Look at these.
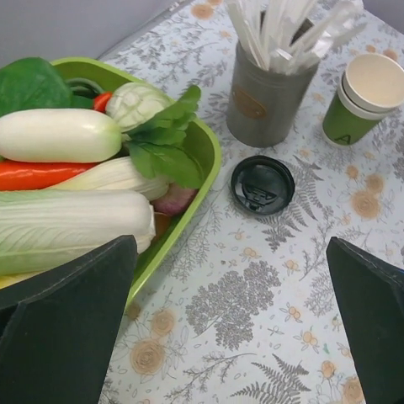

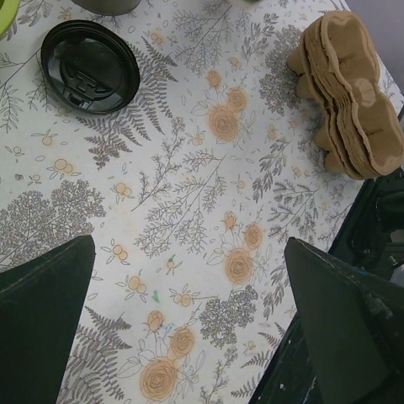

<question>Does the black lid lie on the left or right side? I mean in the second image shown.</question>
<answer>Left.</answer>
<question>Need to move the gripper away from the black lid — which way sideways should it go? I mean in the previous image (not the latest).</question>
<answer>Left.</answer>
